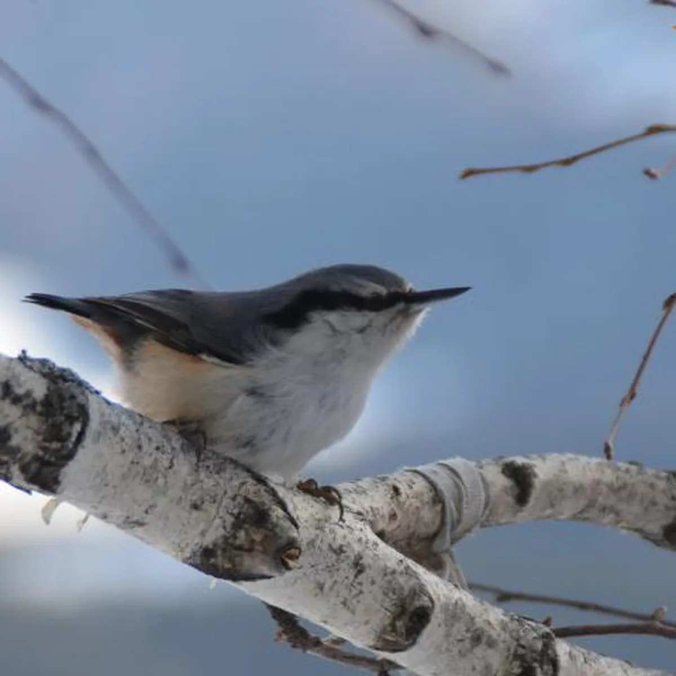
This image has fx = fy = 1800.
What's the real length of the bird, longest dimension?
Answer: ~5.1 in
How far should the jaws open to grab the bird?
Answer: ~2.2 in
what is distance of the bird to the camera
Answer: ~20.8 in
